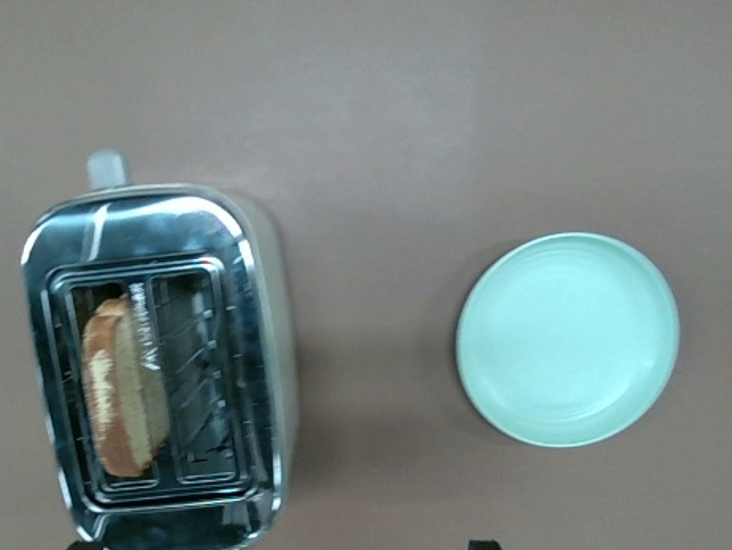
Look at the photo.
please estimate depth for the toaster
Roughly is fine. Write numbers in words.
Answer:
Thirty-eight centimetres
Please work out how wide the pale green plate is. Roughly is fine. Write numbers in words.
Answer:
Twenty centimetres
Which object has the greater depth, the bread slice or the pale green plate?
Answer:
The pale green plate
